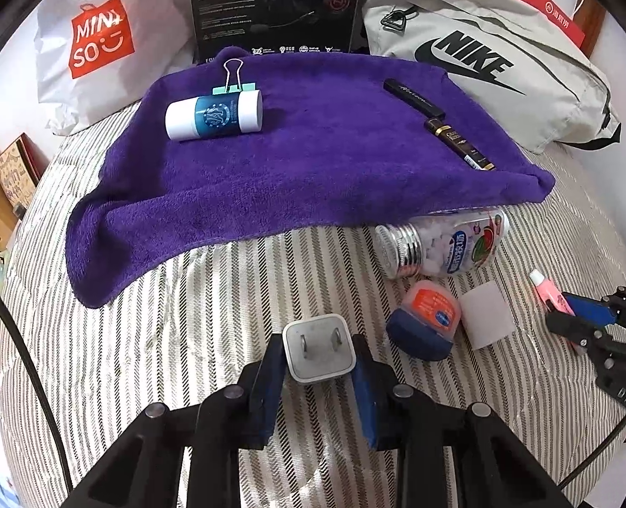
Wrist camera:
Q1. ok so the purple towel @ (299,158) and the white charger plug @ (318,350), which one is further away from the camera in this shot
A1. The purple towel.

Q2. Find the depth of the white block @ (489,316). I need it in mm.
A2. About 111mm.

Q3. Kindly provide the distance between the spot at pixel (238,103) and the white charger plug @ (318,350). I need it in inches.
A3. About 6.9in.

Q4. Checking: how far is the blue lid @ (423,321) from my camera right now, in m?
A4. About 0.114m.

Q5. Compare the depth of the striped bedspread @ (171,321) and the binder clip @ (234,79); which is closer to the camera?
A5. The striped bedspread.

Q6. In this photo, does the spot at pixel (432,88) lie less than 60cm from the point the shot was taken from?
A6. Yep.

